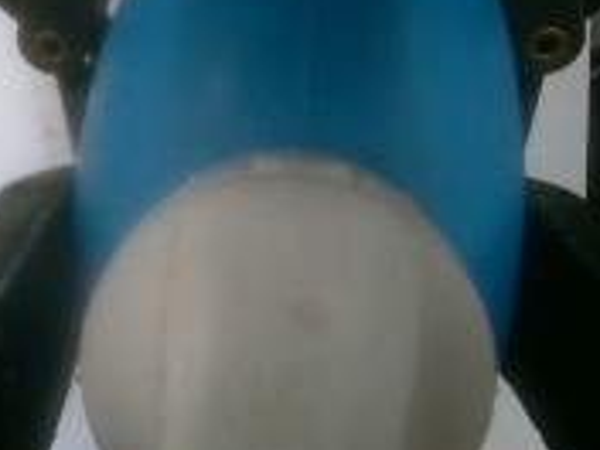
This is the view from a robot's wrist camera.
Q1. What is the depth value of the point at (175, 172)? Answer in a sentence.
A1. The camera is separated from the point at (175, 172) by 7 centimeters.

Q2. What's the camera's distance to the point at (148, 103)? Answer in a sentence.
A2. The camera sees the point at (148, 103) at a depth of 7 centimeters.

Q3. Let me know the depth of the point at (32, 288). Answer in a sentence.
A3. Judging by eye, the point at (32, 288) is 8 centimeters from the camera.

Q4. From the camera's point of view, is the point at (281, 185) more than 4 centimeters away? Answer yes or no.
A4. yes

Q5. Guess how far the point at (376, 59) is from the lens. Answer in a sentence.
A5. Judging by eye, the point at (376, 59) is 6 centimeters from the camera.

